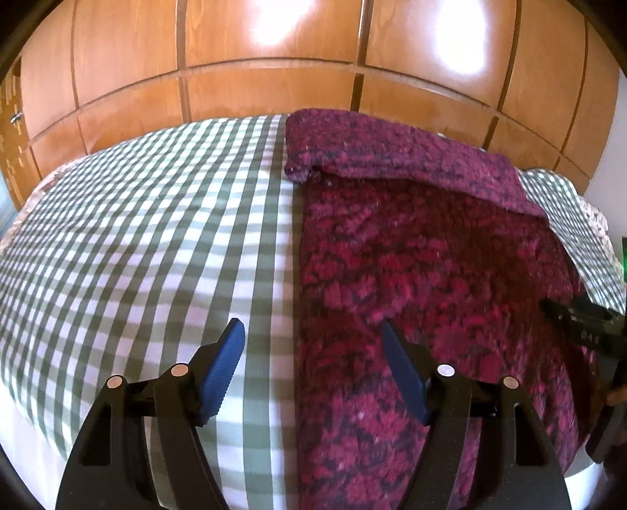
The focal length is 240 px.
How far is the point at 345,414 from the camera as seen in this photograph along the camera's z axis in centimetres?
10.3

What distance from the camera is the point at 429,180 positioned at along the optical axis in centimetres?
24.6

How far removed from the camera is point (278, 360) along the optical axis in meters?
0.139

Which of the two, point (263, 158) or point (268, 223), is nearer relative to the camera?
point (268, 223)

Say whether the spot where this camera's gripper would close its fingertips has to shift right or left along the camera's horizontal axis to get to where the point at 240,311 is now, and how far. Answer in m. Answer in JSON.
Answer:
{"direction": "left", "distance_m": 0.048}

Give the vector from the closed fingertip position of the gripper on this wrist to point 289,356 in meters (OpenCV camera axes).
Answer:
(-0.012, 0.025, 0.011)

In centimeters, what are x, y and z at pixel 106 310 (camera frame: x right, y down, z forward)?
(-16.7, 4.1, 14.1)

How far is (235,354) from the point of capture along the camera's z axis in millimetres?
97

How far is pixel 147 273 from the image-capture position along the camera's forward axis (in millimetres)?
172

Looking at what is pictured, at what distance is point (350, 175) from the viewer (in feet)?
0.809

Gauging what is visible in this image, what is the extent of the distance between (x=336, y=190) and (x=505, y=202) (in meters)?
0.247

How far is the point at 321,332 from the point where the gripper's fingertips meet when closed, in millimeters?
13

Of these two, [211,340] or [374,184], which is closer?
[211,340]

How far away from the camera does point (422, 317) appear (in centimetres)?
14.4

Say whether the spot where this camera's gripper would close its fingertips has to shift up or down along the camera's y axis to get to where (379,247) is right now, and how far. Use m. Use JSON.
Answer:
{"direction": "up", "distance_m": 0.045}

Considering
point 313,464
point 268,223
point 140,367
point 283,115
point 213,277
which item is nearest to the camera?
point 313,464

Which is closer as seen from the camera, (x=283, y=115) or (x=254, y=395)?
(x=254, y=395)

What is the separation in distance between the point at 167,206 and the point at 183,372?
0.226 m

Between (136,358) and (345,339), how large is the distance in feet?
0.465

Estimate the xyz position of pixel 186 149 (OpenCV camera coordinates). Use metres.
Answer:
(-0.197, -0.179, 0.318)

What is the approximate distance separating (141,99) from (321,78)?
0.399 metres

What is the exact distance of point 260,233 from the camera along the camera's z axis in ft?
0.701

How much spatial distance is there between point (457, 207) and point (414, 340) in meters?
0.171

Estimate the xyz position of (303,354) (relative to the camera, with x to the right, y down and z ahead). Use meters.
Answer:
(-0.004, 0.054, 0.131)

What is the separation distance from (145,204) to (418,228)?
302 millimetres

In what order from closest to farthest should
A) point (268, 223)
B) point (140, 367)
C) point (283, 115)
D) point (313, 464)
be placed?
point (313, 464) → point (140, 367) → point (268, 223) → point (283, 115)

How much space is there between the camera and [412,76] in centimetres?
35.5
